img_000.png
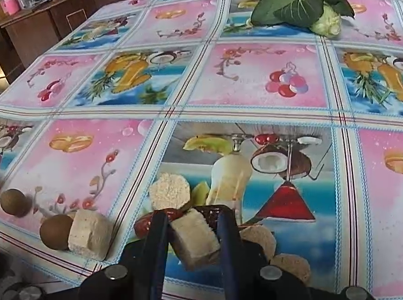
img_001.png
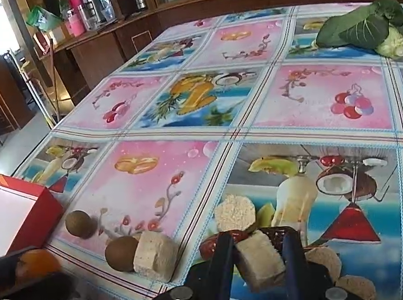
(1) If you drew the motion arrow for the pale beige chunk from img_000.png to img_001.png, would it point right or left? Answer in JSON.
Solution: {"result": "right"}
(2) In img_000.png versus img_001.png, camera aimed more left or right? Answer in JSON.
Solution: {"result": "right"}
